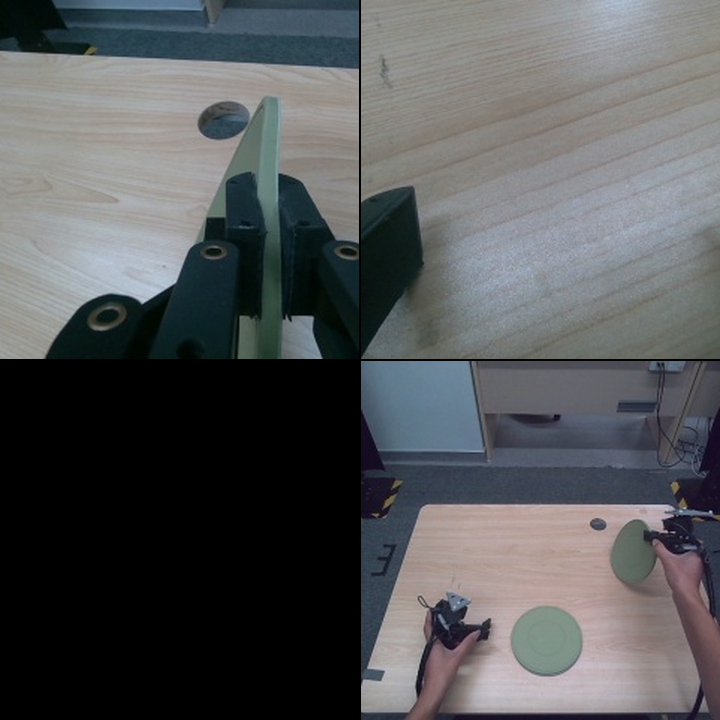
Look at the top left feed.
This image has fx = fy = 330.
The distance between the camera and the tabletop seen at (x=223, y=119) comes out to 326 millimeters.
From where the picture was taken, the spot at (x=338, y=193) is about 228 millimeters away.
Looking through the camera, the plate seen at (x=262, y=186) is about 95 millimeters away.
